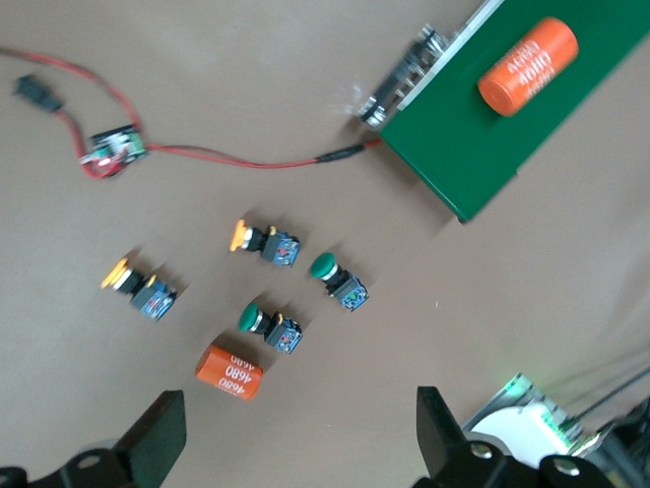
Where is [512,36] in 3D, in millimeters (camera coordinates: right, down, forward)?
(185, -214, 392)

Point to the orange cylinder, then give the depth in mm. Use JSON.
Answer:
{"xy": [230, 372], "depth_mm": 502}

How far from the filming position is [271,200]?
0.477 metres

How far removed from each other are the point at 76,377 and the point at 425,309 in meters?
0.478

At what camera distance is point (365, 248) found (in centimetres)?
51.8

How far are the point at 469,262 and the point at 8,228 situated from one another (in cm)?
57.0

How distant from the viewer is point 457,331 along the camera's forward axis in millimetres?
587

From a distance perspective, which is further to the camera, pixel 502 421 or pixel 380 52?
pixel 502 421

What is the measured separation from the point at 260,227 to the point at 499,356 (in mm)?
424

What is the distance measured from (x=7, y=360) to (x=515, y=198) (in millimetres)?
687

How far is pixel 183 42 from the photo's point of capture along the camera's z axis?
406 mm

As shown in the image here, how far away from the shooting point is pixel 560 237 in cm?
56.2

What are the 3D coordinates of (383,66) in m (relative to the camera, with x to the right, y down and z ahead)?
(0.063, -0.207, 0.446)

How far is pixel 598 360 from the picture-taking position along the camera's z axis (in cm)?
65.8

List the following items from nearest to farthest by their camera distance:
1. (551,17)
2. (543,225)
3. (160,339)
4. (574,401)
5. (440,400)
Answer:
1. (440,400)
2. (551,17)
3. (160,339)
4. (543,225)
5. (574,401)

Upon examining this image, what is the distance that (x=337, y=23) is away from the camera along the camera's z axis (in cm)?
42.4

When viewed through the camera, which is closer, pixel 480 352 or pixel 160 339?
pixel 160 339

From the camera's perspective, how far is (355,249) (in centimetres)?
51.6
